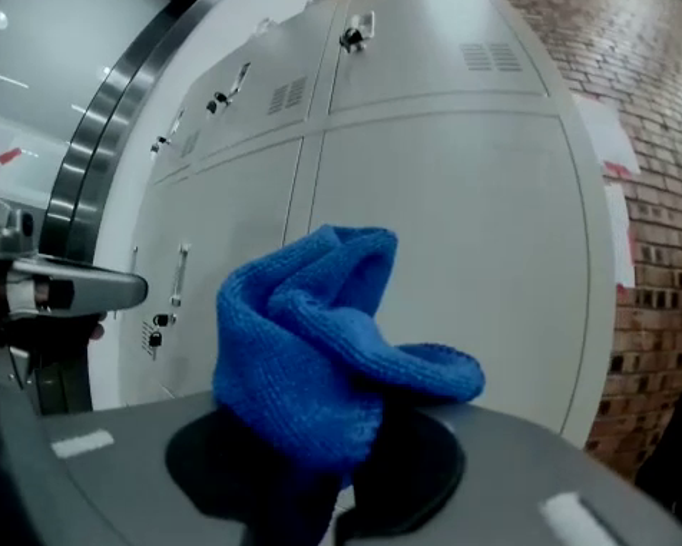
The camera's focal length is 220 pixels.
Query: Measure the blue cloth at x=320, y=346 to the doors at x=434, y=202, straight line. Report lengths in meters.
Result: approximately 0.168 meters
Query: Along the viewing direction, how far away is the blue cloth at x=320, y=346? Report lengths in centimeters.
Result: approximately 6.2 centimeters
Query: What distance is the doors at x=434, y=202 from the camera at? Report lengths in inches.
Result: approximately 7.0 inches
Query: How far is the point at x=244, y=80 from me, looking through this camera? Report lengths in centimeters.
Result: approximately 34.5 centimeters
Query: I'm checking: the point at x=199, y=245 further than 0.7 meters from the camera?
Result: no
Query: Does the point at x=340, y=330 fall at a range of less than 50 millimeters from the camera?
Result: no
